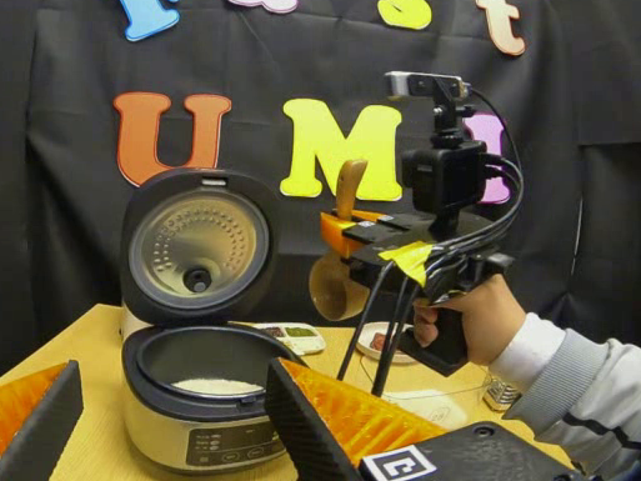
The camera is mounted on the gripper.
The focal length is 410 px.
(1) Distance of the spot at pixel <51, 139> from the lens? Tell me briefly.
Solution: Somewhere near 79.4cm.
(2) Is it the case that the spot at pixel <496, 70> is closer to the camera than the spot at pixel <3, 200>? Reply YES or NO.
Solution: NO
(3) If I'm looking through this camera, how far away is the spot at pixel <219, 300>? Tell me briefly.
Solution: Its depth is about 53.8cm.
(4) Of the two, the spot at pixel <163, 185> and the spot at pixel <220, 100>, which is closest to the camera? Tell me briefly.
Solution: Going with the spot at pixel <163, 185>.
